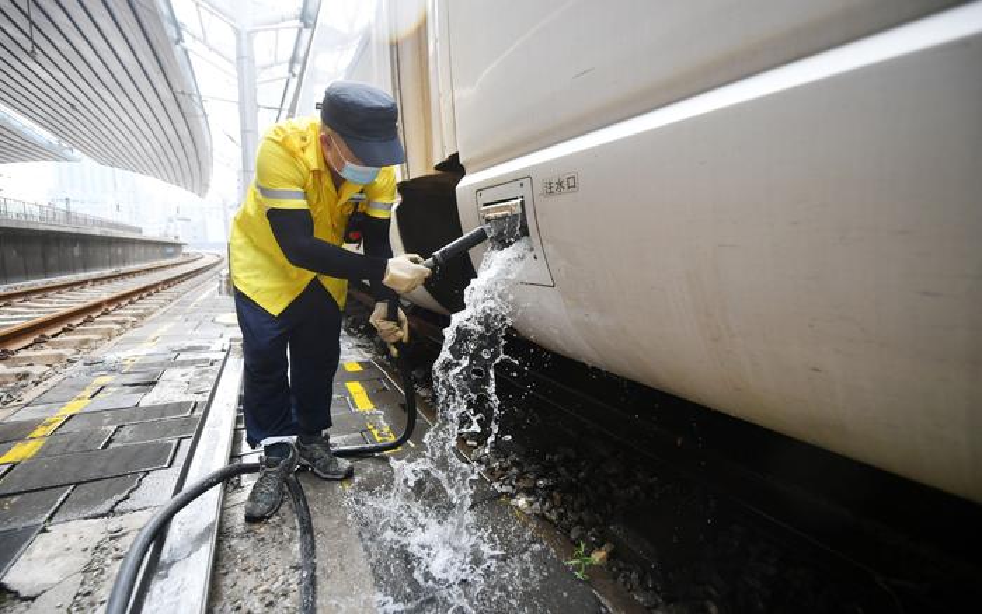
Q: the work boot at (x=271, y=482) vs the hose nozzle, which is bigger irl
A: The hose nozzle is physically larger.
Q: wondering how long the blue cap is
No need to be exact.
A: About 0.3 m.
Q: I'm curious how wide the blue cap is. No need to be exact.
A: That'd be about 0.2 m.
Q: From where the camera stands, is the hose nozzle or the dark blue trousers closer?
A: The hose nozzle sits closer.
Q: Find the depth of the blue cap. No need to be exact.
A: Around 1.5 m.
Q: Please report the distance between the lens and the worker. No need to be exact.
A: It's 1.8 m away.
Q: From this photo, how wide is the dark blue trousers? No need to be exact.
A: Close to 0.3 m.
